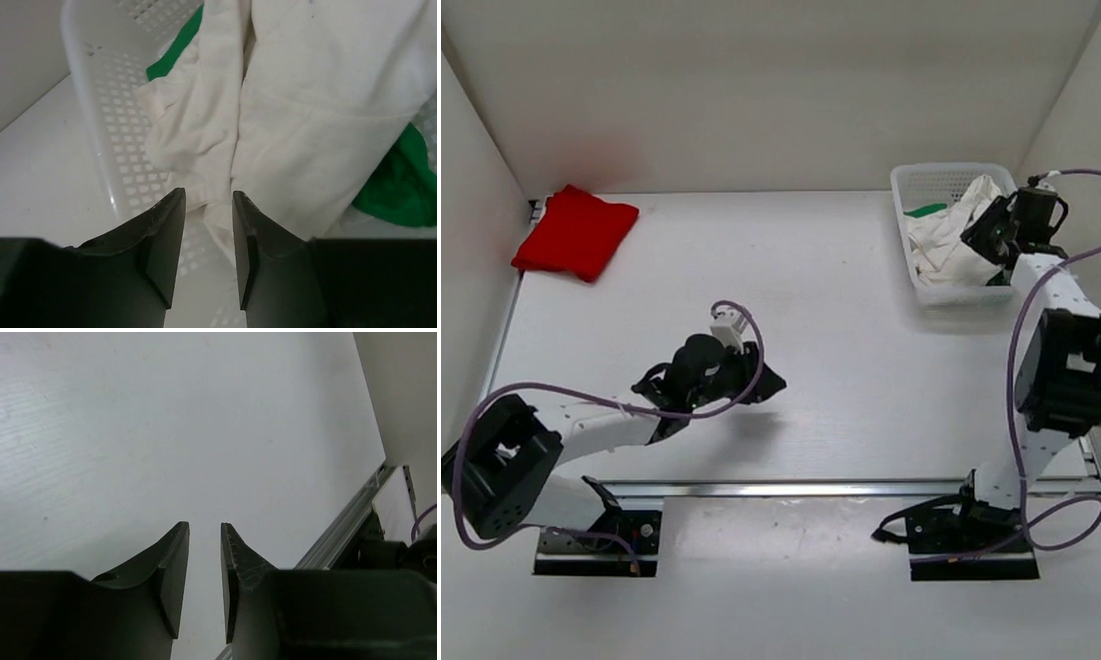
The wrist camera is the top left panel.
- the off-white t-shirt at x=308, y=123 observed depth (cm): 18
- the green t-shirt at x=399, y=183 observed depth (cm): 19
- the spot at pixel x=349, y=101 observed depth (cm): 16
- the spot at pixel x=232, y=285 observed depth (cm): 29
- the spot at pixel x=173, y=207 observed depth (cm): 12
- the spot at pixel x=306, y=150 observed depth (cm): 19
